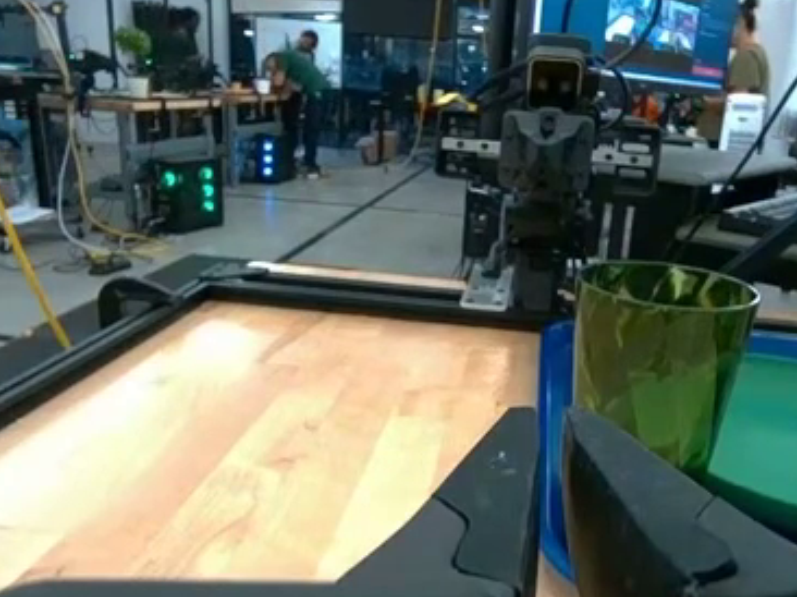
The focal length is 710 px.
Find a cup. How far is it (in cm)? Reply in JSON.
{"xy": [665, 317], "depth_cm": 31.6}
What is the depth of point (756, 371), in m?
0.608
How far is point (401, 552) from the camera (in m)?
0.064
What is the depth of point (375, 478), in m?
0.464
